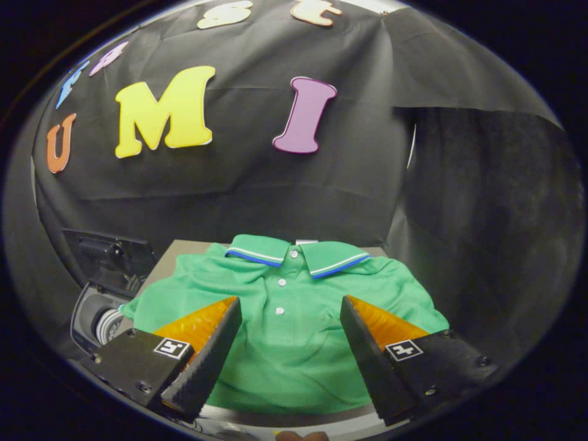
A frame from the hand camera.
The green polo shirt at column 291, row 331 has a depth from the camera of 151 millimeters.
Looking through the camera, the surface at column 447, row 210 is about 407 millimeters away.
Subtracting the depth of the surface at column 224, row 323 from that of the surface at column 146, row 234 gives 524 millimeters.
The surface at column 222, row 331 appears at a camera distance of 92 millimeters.
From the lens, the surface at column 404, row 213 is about 579 millimeters away.
